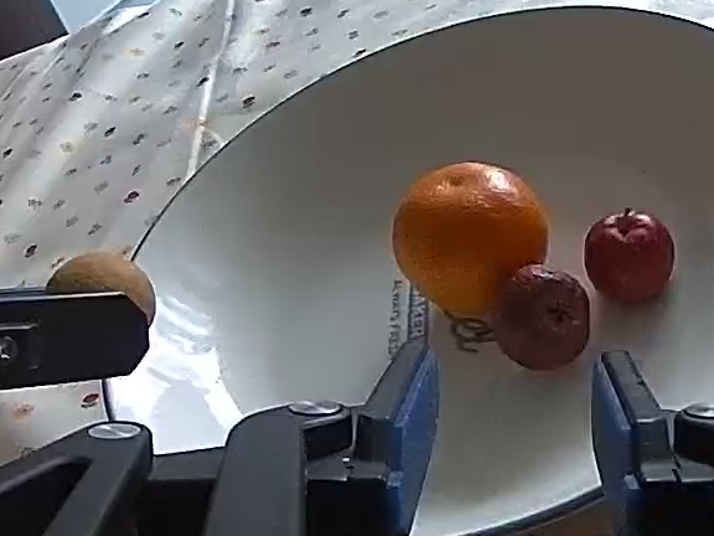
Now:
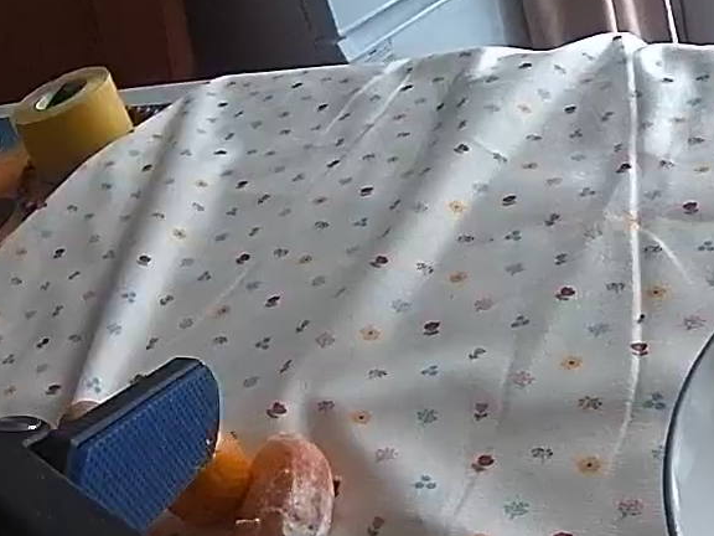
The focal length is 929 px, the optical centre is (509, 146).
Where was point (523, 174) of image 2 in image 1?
[127, 107]
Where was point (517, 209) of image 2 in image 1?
[114, 137]
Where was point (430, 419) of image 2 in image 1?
hidden
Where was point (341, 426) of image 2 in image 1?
out of view
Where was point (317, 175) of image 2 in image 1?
out of view
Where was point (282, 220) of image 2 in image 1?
out of view
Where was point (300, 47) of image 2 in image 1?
hidden
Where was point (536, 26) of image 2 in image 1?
out of view
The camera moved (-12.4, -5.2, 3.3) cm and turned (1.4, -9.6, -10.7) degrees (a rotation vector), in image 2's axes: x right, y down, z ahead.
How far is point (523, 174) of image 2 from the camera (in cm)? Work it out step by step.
In image 1: (127, 107)
Lens distortion: too large to triangulate
Depth by eye ≈ 45.6 cm
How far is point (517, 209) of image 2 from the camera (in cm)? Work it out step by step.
In image 1: (114, 137)
Lens distortion: too large to triangulate
Depth by eye ≈ 43.1 cm
